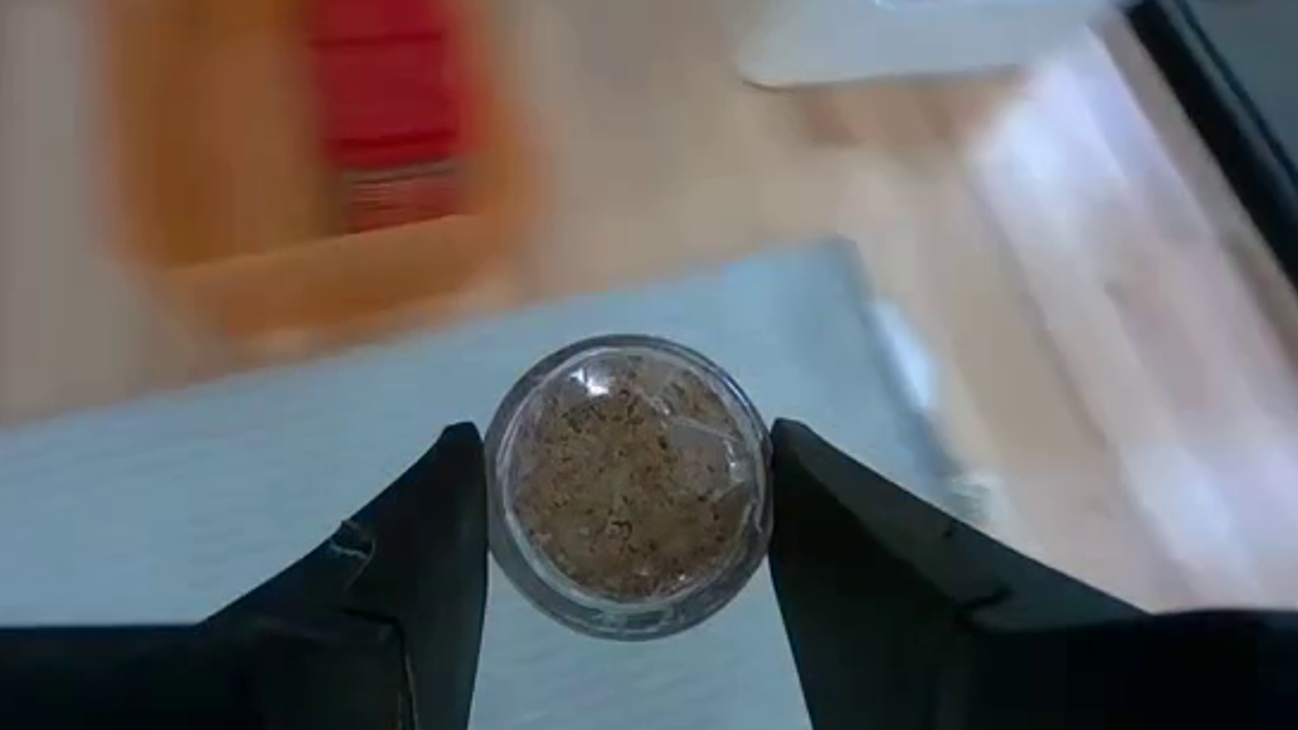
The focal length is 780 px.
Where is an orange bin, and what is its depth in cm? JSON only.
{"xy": [223, 194], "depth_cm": 30.0}
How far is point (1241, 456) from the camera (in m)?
0.319
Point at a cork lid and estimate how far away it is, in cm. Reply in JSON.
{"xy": [626, 442], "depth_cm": 9.4}
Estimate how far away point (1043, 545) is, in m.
0.293
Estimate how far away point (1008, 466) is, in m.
0.303
